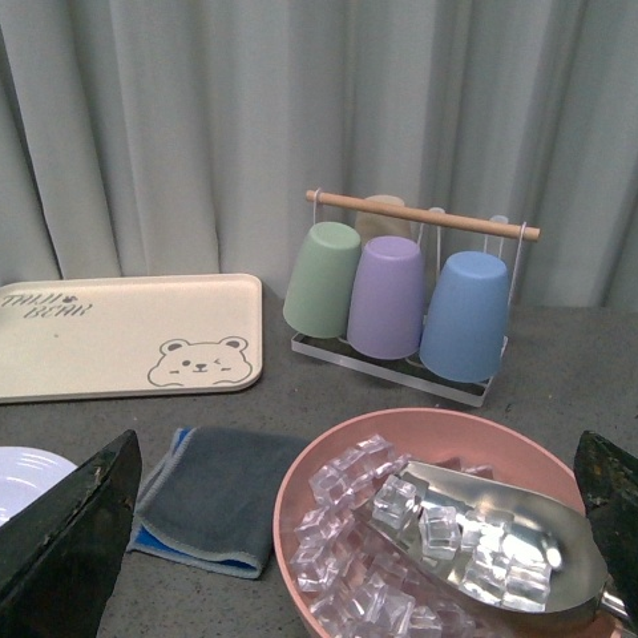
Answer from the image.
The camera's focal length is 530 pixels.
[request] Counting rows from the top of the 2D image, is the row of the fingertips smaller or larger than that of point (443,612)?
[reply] smaller
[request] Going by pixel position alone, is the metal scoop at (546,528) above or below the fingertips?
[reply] below
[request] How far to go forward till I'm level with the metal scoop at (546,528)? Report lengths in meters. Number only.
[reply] 0.130
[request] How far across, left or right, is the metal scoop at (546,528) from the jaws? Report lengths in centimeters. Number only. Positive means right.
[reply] 13.3
